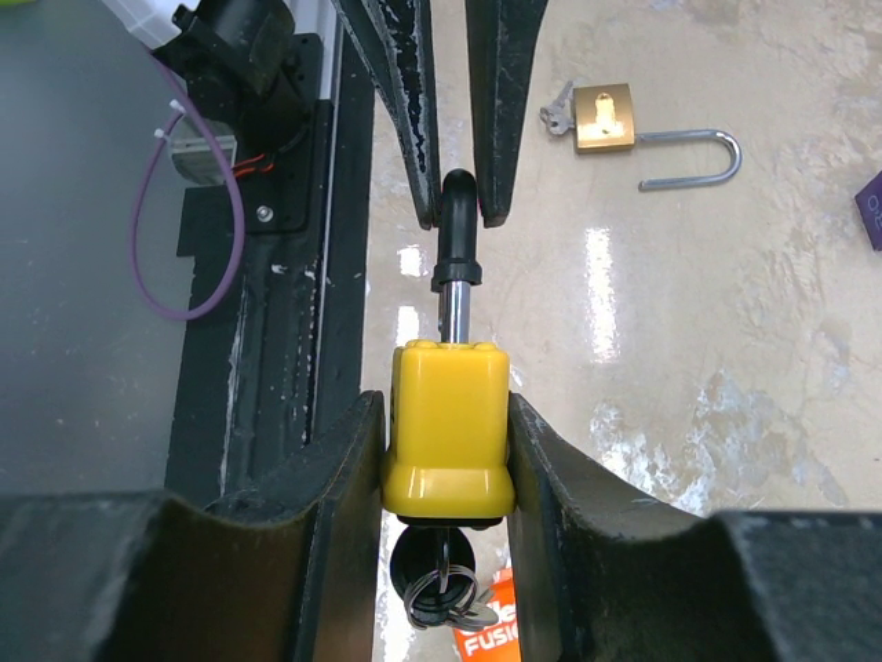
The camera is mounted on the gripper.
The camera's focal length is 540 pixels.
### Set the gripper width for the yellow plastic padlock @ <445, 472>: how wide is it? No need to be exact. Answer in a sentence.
From the image, the width of the yellow plastic padlock @ <445, 472> is estimated at 1in.

